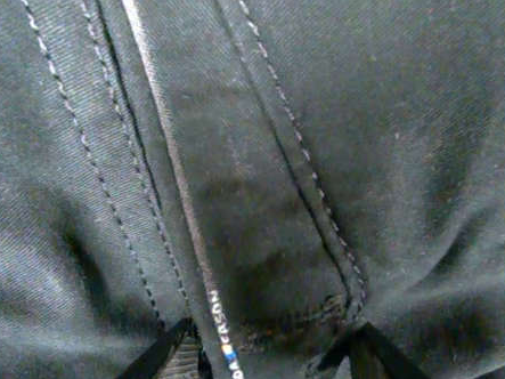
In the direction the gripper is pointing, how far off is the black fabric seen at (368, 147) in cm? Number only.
2.4
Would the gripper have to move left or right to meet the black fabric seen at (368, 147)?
right
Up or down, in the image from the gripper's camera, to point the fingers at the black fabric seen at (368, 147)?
up
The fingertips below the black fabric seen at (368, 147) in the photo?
yes
